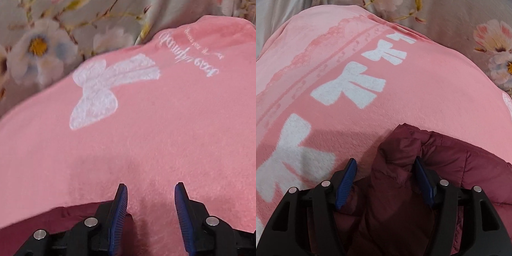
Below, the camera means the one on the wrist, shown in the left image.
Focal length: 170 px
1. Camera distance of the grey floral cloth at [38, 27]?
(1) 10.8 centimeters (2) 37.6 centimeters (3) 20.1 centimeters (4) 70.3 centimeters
(2)
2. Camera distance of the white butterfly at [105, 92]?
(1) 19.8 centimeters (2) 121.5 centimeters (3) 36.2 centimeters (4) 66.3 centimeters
(3)
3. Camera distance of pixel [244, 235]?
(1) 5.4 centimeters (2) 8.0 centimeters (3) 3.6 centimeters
(1)
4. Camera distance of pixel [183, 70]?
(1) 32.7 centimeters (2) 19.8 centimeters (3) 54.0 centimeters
(1)
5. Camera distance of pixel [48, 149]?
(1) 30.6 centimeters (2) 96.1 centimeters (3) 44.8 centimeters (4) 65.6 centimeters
(1)
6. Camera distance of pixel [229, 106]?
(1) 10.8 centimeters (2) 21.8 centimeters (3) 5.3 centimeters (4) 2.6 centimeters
(2)
